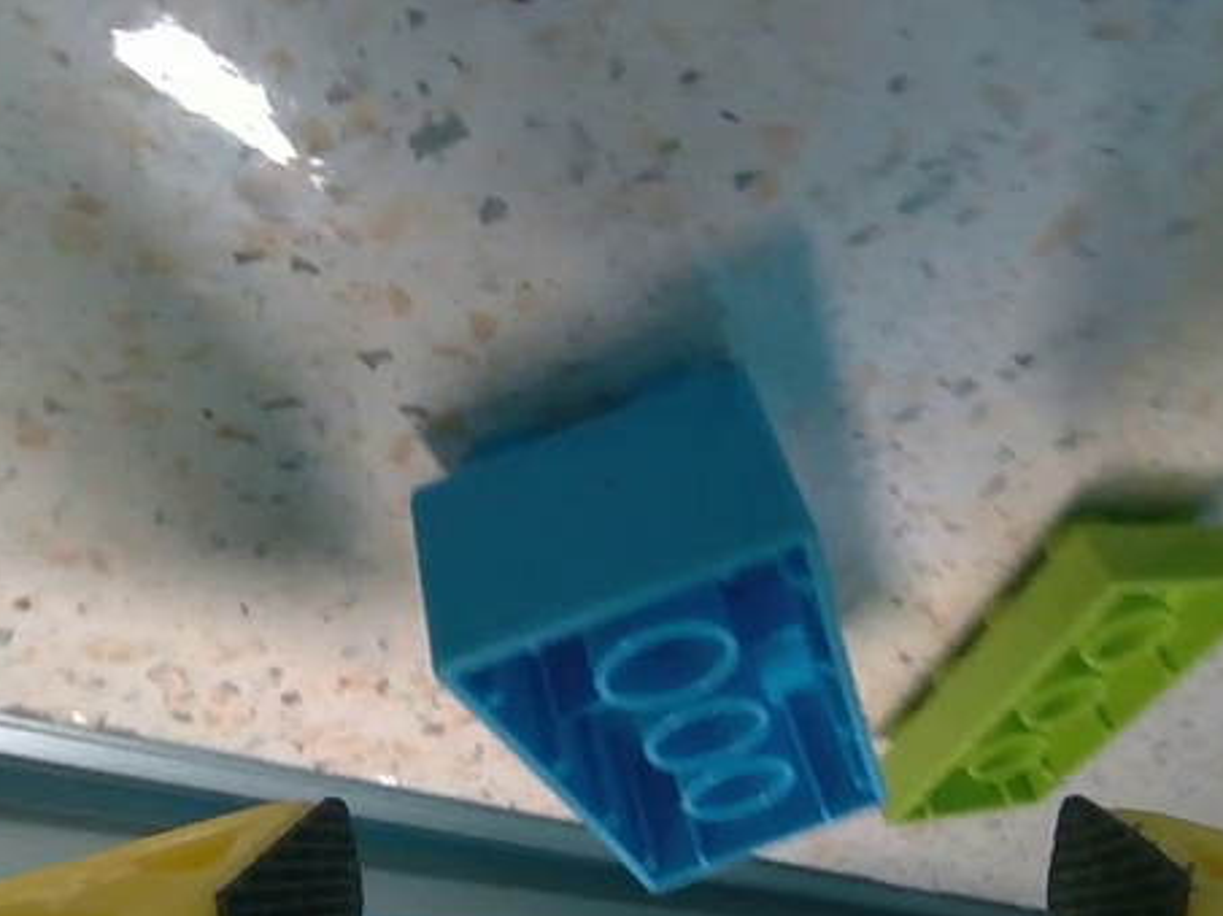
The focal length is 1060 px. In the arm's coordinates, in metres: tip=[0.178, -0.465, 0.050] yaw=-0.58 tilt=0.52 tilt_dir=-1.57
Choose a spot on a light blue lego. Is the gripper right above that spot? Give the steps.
Light blue lego: at (638, 609)
Spot straight below the gripper: (664, 725)
Error right in the image ≈ -0.001 m
Error up in the image ≈ 0.017 m
Image right, in the arm's axes = (cos(yaw), sin(yaw)) = (cos(-0.58), sin(-0.58)) = (0.836, -0.548)
Image up, in the arm's axes = (-sin(yaw), cos(yaw)) = (0.548, 0.836)
Move = error right × image right + error up × image up = -0.001 × (0.836, -0.548) + 0.017 × (0.548, 0.836) = (0.008, 0.015) m
New position = tip + move = (0.178, -0.465) + (0.008, 0.015) = (0.186, -0.450) m
Distance to move = √(0.008² + 0.015²) = 0.017 m
Lined up (within 0.02 m)? 0.017 < 0.02, so yes
